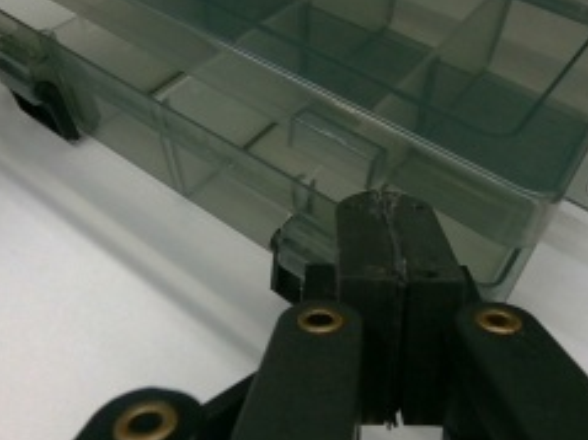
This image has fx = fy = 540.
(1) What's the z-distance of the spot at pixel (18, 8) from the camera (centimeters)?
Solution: 19.8 centimeters
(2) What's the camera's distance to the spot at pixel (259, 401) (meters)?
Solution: 0.056 meters
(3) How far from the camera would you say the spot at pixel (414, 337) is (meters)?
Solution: 0.074 meters
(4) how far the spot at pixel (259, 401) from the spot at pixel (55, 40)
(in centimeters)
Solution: 13.9 centimeters
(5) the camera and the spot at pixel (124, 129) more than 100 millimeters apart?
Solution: yes
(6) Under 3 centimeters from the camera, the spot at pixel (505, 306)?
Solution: no
